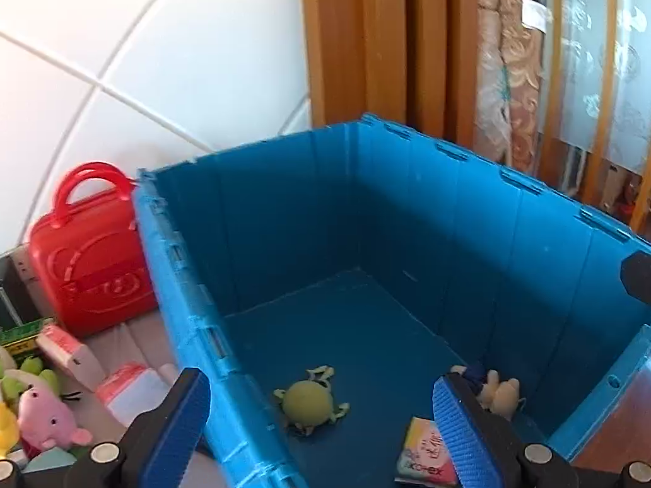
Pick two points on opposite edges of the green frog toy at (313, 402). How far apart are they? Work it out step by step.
Physical size ≈ 6.8 cm
Edges: (302, 379), (325, 425)
Size in pixels = √((325 - 302)² + (425 - 379)²) = 51 px
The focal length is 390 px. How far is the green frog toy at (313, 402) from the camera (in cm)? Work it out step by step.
Distance = focal length × physical size / size in pixels = 390 × 6.8 / 51 = 52.0 cm
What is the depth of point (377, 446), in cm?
46.4
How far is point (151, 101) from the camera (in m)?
0.65
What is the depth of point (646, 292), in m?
0.11
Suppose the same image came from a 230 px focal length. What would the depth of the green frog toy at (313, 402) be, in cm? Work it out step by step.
Distance = focal length × physical size / size in pixels = 230 × 6.8 / 51 = 30.7 cm
